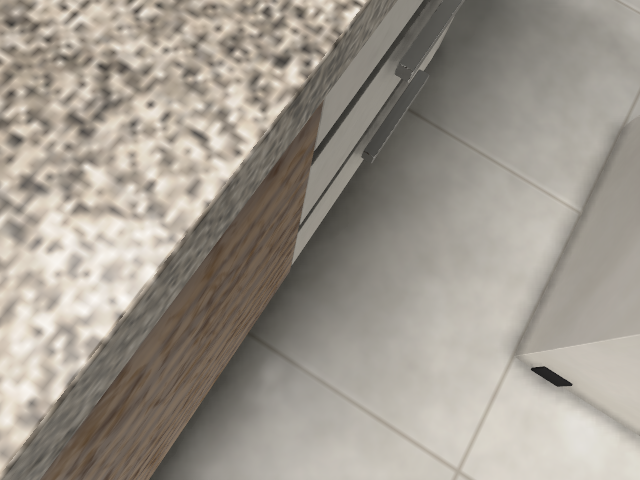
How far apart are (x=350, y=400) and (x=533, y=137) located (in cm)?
70.9

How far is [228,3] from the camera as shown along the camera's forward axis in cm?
18.2

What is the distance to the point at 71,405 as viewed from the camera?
14.7 cm

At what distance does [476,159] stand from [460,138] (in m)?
0.06

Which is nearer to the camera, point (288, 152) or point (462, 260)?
point (288, 152)

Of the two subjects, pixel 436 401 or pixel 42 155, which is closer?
pixel 42 155

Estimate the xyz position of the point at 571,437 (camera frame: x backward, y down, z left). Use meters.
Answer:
(-0.953, 0.371, -0.473)

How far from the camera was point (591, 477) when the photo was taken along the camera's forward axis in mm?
935

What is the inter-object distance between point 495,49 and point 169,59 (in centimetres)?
120.0

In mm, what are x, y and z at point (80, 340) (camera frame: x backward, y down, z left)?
(-143, 28, 68)

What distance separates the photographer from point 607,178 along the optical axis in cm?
107.8

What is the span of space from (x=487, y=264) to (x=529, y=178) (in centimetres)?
22.9

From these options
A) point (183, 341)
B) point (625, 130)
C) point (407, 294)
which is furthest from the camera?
point (625, 130)

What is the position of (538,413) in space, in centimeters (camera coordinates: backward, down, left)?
(-96.0, 32.9, -41.4)

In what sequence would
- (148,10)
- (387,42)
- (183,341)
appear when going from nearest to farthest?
(148,10) < (183,341) < (387,42)

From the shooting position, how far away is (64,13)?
174 mm

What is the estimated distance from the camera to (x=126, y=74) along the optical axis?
0.556 feet

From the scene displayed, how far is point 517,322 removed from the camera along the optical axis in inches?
39.75

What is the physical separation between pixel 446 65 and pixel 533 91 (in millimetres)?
212

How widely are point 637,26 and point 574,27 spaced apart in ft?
0.56

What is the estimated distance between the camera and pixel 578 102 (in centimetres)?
118.5

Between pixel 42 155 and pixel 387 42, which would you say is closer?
pixel 42 155

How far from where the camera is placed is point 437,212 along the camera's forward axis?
1063 millimetres
